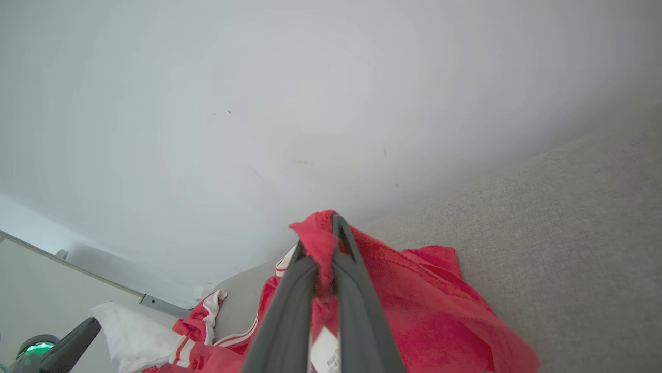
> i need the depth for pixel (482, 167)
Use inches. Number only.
17.5
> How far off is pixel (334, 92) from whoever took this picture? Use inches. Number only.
16.1
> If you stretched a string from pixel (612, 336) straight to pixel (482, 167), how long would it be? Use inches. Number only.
13.6
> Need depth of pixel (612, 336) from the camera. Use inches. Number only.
5.8
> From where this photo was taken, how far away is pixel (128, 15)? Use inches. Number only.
14.6
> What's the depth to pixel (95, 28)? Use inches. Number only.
15.4
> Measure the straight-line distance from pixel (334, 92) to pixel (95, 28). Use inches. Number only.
15.9
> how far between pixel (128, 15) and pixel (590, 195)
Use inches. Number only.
24.5
